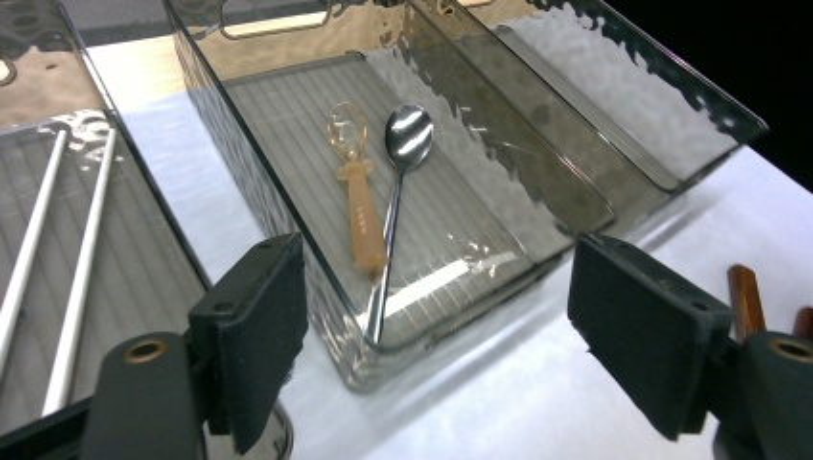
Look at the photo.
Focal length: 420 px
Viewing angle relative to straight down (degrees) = 36
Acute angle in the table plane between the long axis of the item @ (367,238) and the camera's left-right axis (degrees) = 80
